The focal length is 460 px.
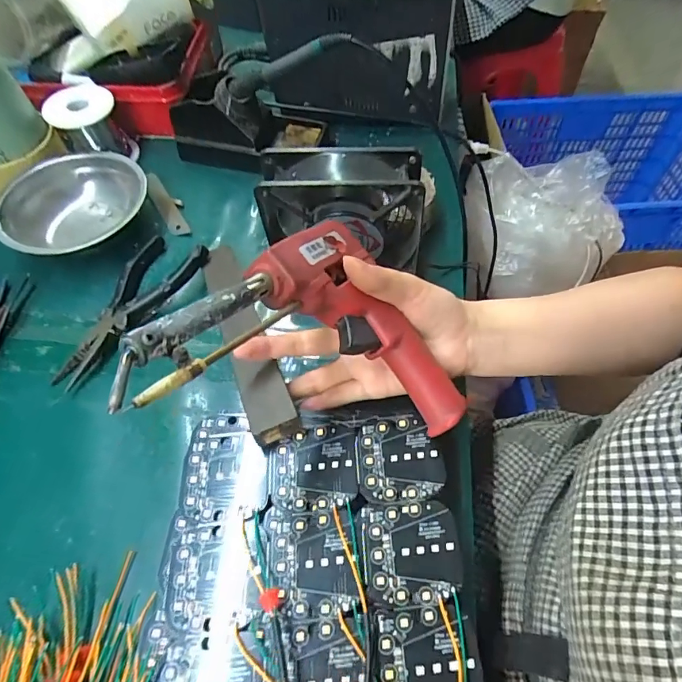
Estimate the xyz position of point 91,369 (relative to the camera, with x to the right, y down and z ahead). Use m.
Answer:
(-0.196, 0.022, 0.385)

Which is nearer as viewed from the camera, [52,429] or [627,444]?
[627,444]

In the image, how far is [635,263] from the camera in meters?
0.972

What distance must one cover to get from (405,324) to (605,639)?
0.611 ft

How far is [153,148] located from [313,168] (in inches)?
11.14

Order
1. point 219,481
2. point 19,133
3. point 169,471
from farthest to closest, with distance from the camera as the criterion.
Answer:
1. point 19,133
2. point 169,471
3. point 219,481

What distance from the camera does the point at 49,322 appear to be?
41.1 centimetres

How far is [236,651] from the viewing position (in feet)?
0.809

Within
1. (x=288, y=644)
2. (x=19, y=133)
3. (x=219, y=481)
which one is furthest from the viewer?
(x=19, y=133)

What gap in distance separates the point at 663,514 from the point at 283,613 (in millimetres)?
196

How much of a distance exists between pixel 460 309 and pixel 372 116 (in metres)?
0.302

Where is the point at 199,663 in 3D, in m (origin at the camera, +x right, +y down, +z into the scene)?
(-0.070, 0.163, 0.245)

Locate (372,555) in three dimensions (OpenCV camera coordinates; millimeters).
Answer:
(19, 122, 263)

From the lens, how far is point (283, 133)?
0.485 meters

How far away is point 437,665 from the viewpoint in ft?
0.763

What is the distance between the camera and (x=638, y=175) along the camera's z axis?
129.2 centimetres

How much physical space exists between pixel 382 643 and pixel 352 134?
48.4 cm

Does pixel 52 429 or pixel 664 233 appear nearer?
pixel 52 429

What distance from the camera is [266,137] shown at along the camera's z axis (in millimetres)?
479

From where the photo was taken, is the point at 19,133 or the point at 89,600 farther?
the point at 19,133

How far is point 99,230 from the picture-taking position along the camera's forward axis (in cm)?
47.5

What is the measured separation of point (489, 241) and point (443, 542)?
44.4cm

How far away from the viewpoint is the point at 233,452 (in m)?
0.301
